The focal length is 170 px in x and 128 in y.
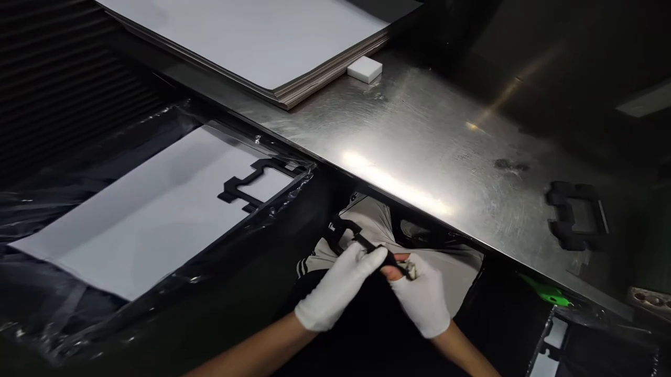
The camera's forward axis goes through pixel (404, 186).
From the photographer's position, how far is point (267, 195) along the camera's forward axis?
0.420 m

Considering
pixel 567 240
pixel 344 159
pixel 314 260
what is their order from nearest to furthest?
pixel 344 159 < pixel 567 240 < pixel 314 260

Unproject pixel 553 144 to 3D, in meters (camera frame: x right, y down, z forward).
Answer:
(0.390, -0.147, 0.447)

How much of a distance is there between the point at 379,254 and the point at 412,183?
16.2 centimetres

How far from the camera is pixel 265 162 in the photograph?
1.467 feet

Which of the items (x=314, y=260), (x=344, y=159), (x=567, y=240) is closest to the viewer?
(x=344, y=159)

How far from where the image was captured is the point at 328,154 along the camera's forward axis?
30.5cm

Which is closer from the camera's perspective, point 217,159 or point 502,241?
point 502,241

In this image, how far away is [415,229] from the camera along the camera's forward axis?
780 millimetres

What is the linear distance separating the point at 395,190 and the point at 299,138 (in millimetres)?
209

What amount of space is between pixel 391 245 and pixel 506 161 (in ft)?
1.287

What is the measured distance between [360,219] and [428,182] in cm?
26.3

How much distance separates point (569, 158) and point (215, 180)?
0.895 m

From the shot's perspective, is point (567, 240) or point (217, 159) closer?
point (567, 240)

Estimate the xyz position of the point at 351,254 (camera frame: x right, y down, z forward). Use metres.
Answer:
(-0.084, 0.143, 0.274)

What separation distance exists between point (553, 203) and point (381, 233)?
0.419m

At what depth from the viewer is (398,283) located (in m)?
0.254

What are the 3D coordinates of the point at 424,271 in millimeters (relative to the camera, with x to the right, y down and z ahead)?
(32, 171, 261)

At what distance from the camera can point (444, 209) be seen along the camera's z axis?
321mm

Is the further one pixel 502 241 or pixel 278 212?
pixel 278 212

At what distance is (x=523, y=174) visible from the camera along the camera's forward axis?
0.383m

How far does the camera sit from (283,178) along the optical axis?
44.3cm

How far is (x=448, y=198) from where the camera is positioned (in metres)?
0.328
